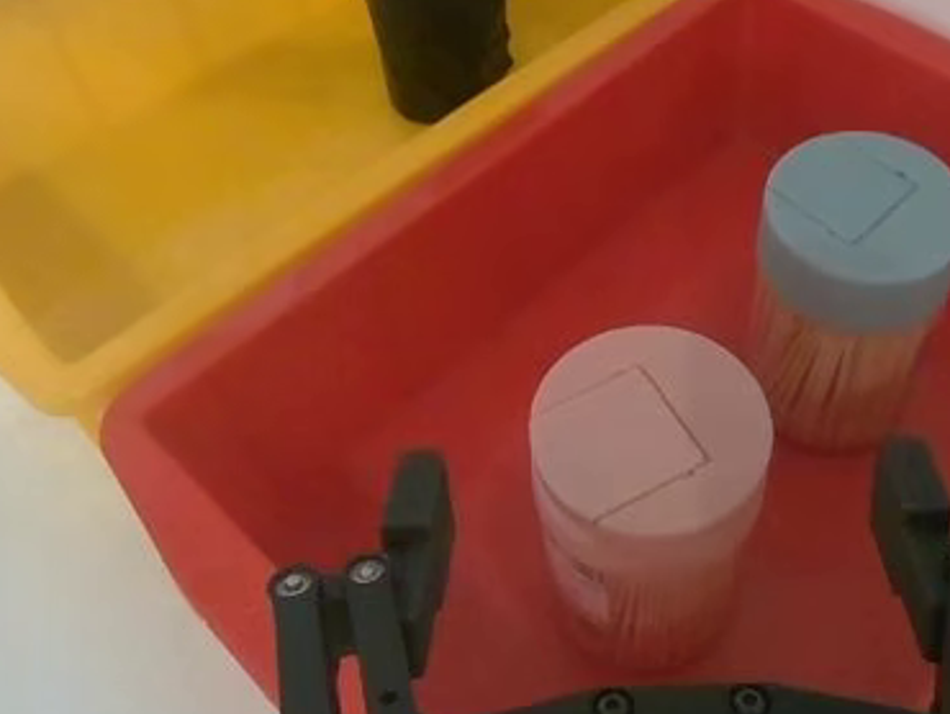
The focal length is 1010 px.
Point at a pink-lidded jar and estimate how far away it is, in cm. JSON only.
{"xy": [650, 427], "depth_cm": 20.5}
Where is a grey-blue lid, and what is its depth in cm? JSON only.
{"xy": [866, 217], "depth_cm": 24.0}
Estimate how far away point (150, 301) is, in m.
0.336
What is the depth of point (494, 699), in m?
0.254
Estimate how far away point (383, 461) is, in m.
0.293
